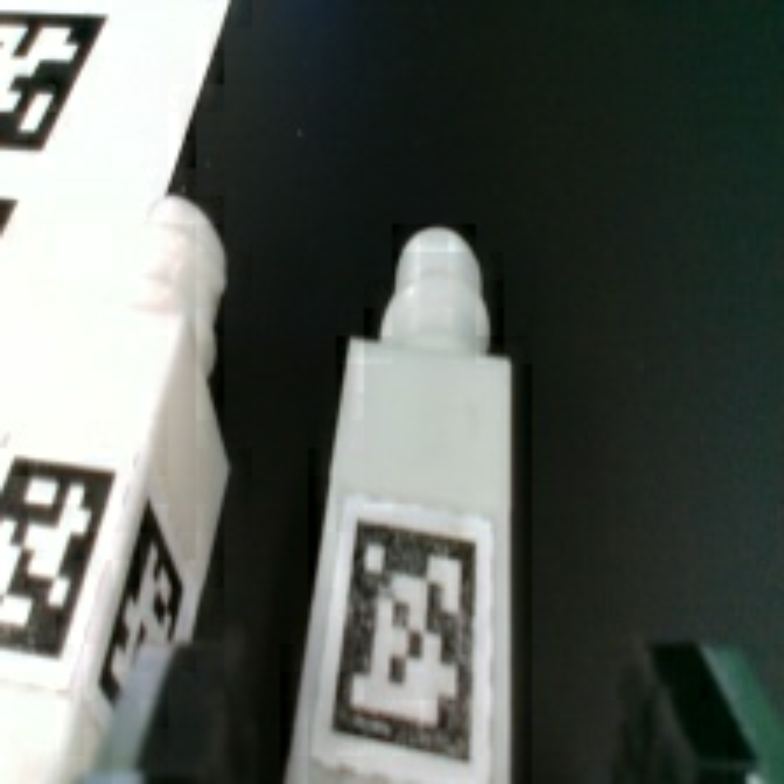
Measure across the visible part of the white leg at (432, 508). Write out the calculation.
Real size ≈ 3.0 cm
Edges: (325, 503), (511, 512)
Size in pixels = √((511 − 325)² + (512 − 503)²) = 186 px
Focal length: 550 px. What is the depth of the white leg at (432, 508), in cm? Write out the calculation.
Depth = focal length × real size / size in pixels = 550 × 3.0 / 186 = 8.9 cm
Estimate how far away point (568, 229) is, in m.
0.157
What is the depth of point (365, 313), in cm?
14.7
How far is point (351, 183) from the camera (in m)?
0.167
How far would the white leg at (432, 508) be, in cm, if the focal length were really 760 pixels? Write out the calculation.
Depth = focal length × real size / size in pixels = 760 × 3.0 / 186 = 12.3 cm
